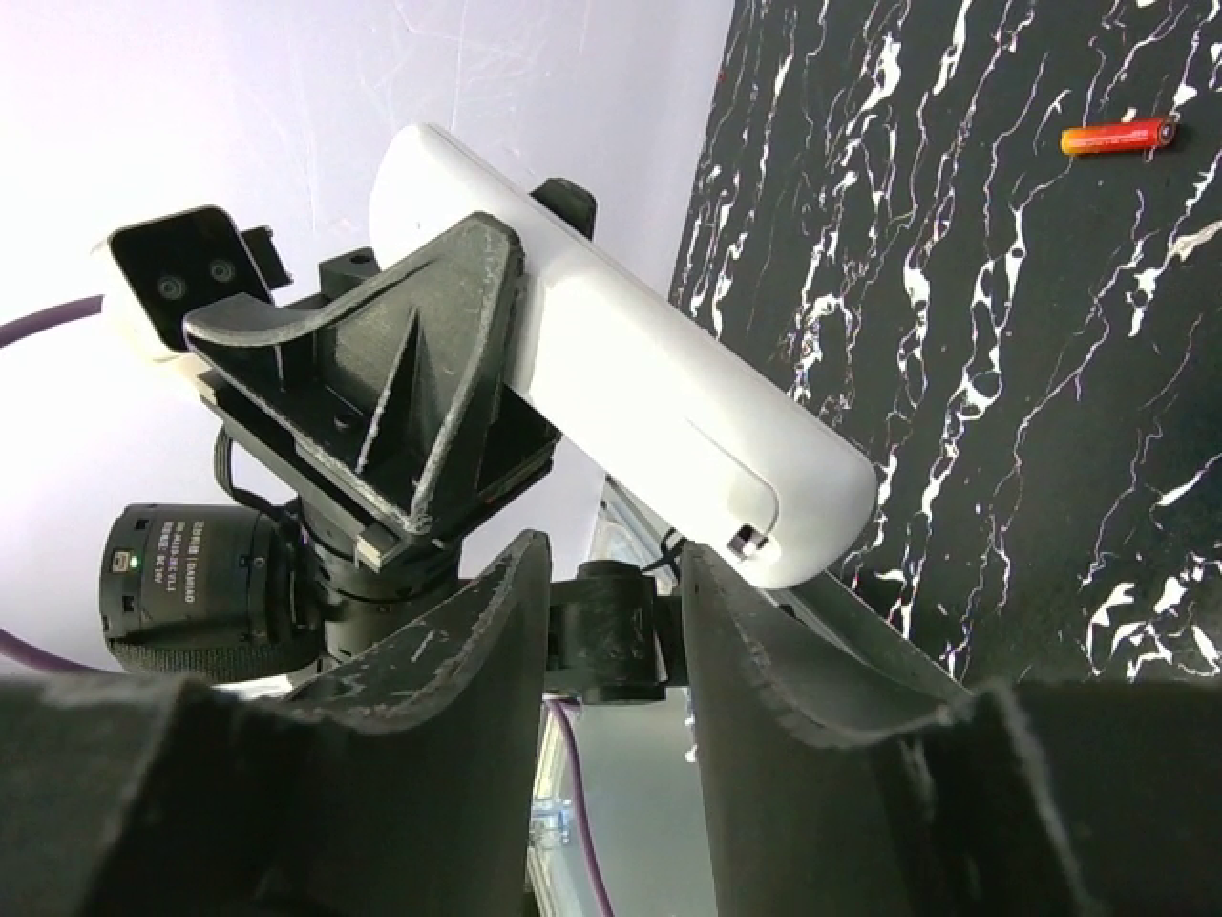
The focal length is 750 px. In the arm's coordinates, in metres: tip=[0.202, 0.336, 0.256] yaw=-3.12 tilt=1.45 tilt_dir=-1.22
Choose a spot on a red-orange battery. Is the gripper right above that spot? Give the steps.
Red-orange battery: at (1156, 132)
Going straight down, the gripper lands at: (772, 576)
Error right in the picture ≈ 0.004 m
Error up in the picture ≈ 0.183 m
Picture right, in the arm's axes = (cos(yaw), sin(yaw)) = (cos(-3.12), sin(-3.12)) = (-1.000, -0.022)
Picture up, in the arm's axes = (-sin(yaw), cos(yaw)) = (0.022, -1.000)
Move = error right × picture right + error up × picture up = 0.004 × (-1.000, -0.022) + 0.183 × (0.022, -1.000) = (0.000, -0.183) m
Goal = tip + move = (0.202, 0.336) + (0.000, -0.183) = (0.202, 0.153) m
Length of the move = √(0.000² + (-0.183)²) = 0.183 m
Lined up (within 0.02 m)? 0.183 ≥ 0.02, so no
